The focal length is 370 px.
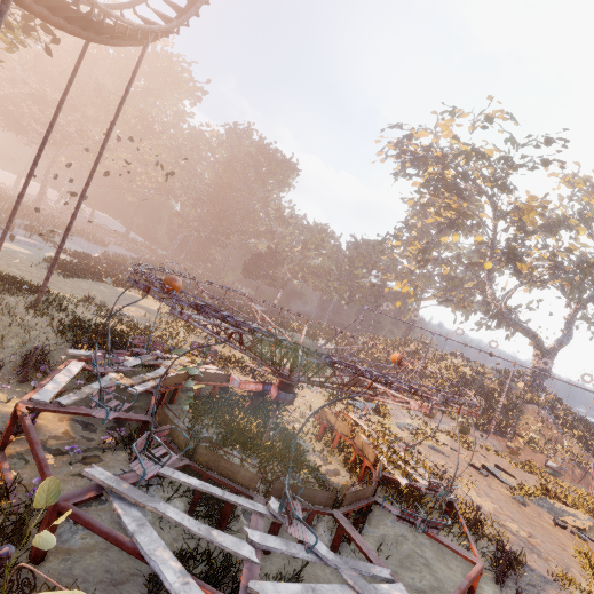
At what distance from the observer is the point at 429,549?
964 cm

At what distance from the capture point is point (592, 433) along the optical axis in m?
32.7

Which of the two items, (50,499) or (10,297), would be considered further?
(10,297)

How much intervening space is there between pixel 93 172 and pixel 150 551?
13.9 meters

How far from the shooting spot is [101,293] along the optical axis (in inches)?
893

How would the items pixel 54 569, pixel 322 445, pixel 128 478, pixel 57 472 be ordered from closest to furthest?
pixel 54 569
pixel 128 478
pixel 57 472
pixel 322 445

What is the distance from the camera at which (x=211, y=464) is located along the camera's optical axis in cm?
797

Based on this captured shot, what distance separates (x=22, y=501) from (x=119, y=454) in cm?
214

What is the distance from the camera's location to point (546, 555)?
11489mm

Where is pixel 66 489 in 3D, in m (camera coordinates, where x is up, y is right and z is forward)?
(-3.62, -4.33, 7.37)

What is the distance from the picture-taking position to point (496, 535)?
448 inches

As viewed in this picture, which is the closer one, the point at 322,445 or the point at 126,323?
the point at 322,445

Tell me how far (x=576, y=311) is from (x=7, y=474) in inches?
1850

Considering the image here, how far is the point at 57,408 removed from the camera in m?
8.28

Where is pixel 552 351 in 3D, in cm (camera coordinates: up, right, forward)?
(-576, 2720, 3773)

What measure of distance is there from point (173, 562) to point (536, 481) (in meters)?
22.2

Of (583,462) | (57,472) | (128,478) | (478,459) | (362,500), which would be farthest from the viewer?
(583,462)

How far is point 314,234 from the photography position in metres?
76.3

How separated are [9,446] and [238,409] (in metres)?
6.79

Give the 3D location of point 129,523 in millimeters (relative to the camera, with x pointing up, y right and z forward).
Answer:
(-3377, -2478, 5794)

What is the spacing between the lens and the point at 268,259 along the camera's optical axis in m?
53.6

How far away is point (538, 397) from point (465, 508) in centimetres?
2970

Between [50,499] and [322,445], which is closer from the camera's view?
[50,499]
